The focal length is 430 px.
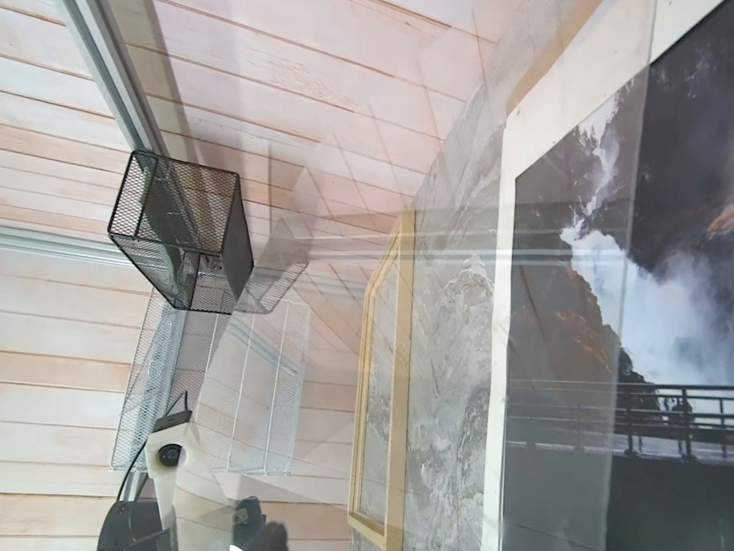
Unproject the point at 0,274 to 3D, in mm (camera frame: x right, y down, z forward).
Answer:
(-736, 2, 982)

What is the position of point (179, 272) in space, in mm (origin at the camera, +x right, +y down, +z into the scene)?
(-307, -1, 772)

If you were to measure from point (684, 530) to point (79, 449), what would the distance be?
104.7 centimetres

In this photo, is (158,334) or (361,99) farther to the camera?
(158,334)

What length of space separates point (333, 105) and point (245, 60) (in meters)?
0.102

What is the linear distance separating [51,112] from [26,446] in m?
0.616

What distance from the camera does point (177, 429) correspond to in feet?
1.199

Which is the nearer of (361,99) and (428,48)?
(428,48)

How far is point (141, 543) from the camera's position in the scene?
352 millimetres

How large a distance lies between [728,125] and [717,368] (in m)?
0.086

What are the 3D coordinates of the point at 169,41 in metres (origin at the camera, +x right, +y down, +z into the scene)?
(-0.203, -0.230, 0.499)

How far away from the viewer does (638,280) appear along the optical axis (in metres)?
0.183

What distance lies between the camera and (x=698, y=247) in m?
0.155

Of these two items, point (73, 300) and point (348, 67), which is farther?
point (73, 300)

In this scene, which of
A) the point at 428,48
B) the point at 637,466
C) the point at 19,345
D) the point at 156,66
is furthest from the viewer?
the point at 19,345

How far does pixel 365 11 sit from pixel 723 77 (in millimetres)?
335

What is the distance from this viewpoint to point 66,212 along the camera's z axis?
2.972 feet

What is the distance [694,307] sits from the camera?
0.152 m

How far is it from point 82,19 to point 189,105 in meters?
0.160

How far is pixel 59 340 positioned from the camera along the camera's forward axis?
96.2 centimetres

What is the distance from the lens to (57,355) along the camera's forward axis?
3.129ft

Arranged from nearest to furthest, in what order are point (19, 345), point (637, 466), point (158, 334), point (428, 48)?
1. point (637, 466)
2. point (428, 48)
3. point (158, 334)
4. point (19, 345)

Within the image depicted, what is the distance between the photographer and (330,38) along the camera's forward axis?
454 millimetres
